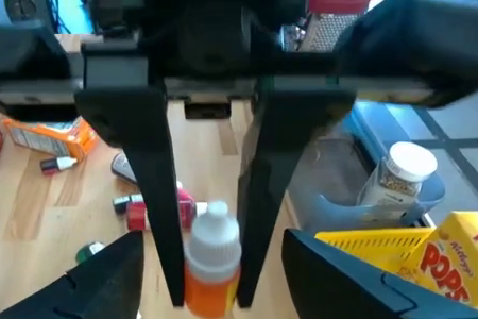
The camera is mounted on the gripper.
Input: From the tips of the fingers, how far is it to the grey tray seen at [328, 182], in cm? Round it. Spell it out.
Output: forty-one centimetres
Input: Alignment to the yellow box seen at [477, 265], two components please: lateral and vertical. Use cm. Round it. Spell it out.
Output: twenty-one centimetres right, nine centimetres down
Input: Find: distance between gripper tips and the white-capped jar seen at [404, 174]. Use cm. Round it. Spell it out.
Output: thirty-one centimetres
